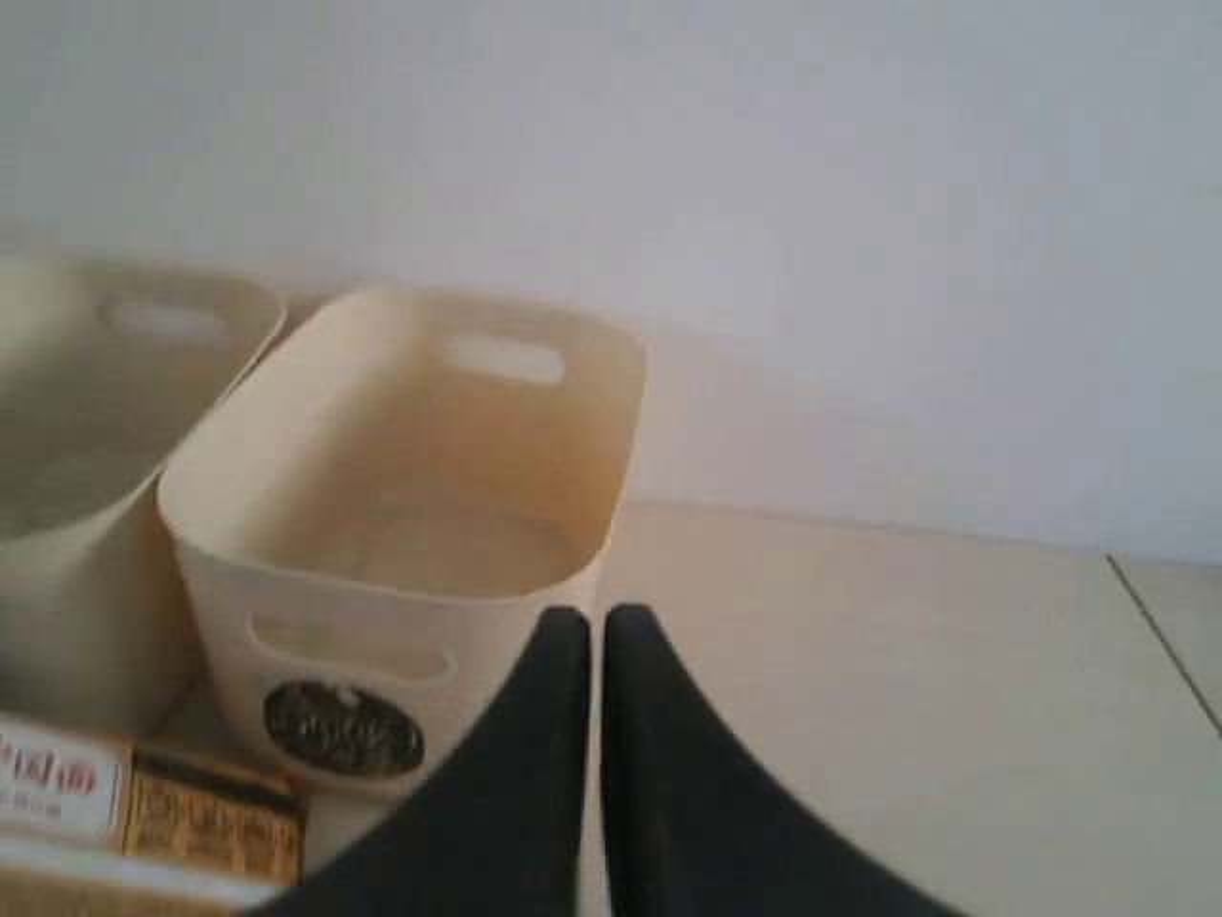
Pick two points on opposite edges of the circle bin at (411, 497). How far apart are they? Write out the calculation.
True size ≈ 26.7 cm
Opposite edges: (220, 700), (582, 314)
Apparent size = sqrt((582 - 220)^2 + (700 - 314)^2) = 529 px
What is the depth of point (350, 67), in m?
0.47
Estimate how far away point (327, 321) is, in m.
0.50
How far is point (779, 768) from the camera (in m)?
0.46
